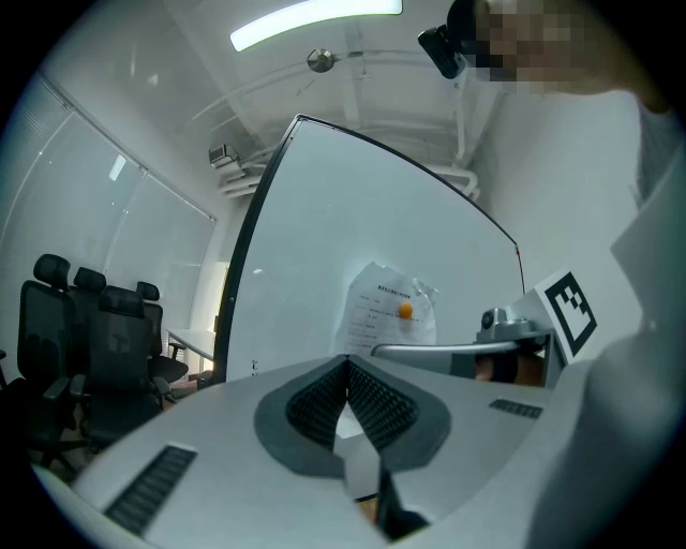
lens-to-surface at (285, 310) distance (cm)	22.0
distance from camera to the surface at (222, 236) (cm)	211.0
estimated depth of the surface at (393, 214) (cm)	32.6
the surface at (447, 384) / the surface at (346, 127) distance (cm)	258.2
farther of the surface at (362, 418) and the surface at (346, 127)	surface at (346, 127)
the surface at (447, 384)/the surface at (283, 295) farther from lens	surface at (283, 295)
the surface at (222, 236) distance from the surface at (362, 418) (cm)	284.8
